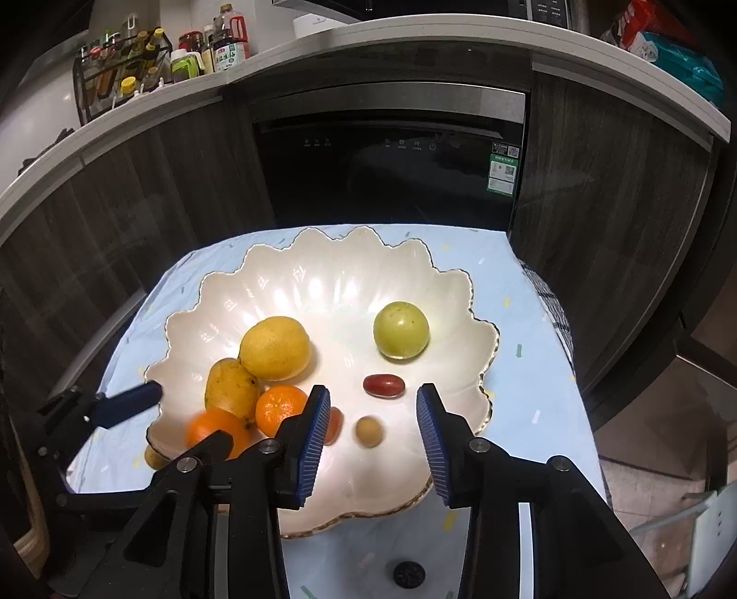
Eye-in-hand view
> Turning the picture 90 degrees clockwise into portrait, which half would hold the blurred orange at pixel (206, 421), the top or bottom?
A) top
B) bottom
A)
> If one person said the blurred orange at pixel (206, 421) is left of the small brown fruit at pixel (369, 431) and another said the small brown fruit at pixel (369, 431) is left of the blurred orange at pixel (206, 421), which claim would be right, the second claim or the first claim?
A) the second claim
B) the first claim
B)
